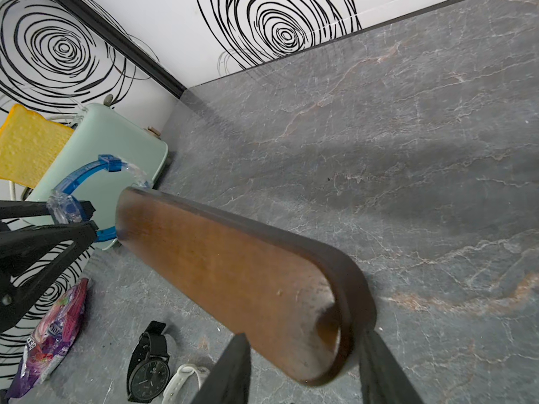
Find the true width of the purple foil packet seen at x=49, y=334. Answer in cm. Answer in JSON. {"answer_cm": 6.9}
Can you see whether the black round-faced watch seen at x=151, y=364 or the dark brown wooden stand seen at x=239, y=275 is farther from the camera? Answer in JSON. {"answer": "black round-faced watch"}
